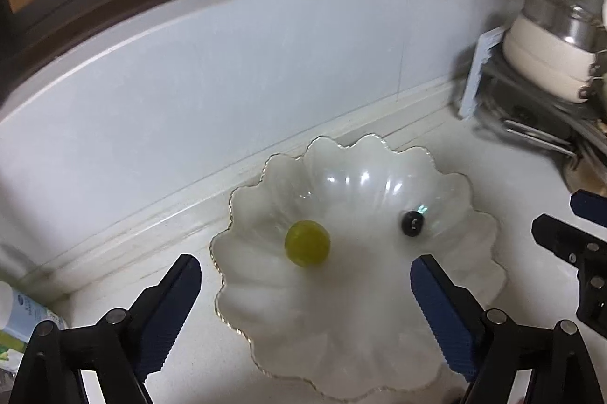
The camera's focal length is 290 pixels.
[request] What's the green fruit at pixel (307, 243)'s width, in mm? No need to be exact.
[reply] 49 millimeters
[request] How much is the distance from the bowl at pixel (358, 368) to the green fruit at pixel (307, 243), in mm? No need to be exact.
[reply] 131 millimeters
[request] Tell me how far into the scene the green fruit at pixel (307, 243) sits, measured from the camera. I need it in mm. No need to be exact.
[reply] 278 millimeters
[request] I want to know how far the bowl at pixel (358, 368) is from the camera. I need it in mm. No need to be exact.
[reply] 204 millimeters
